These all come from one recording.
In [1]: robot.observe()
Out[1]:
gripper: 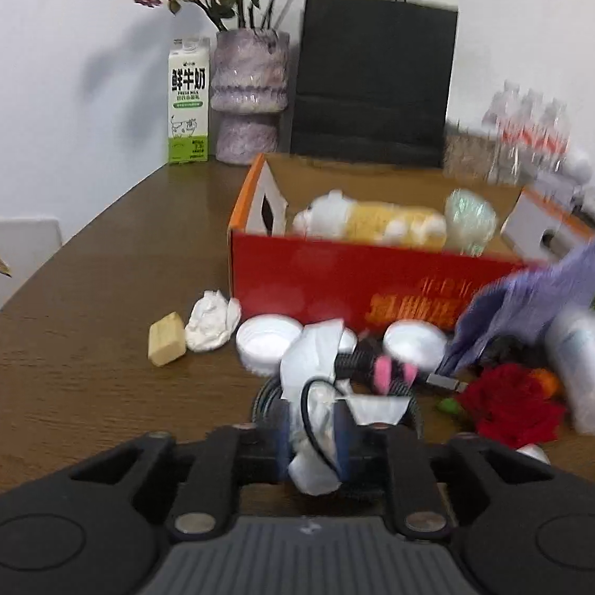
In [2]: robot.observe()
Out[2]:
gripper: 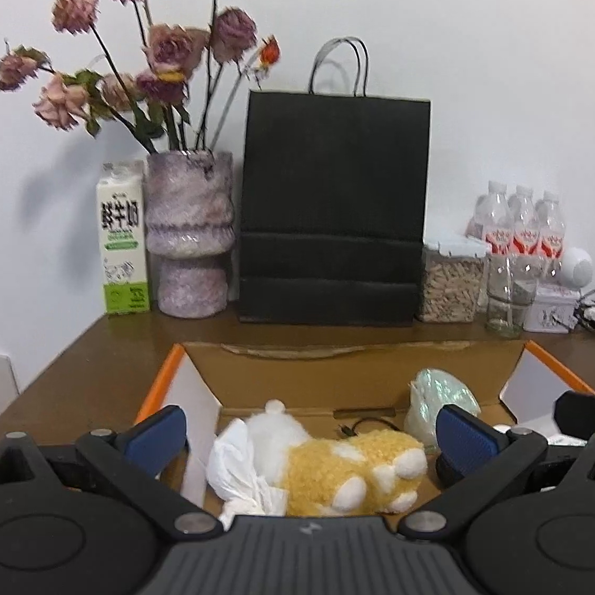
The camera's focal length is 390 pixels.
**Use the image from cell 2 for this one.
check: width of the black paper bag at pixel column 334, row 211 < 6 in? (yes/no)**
no

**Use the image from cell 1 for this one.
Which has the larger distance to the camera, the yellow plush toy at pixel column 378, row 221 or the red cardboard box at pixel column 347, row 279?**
The more distant is the yellow plush toy.

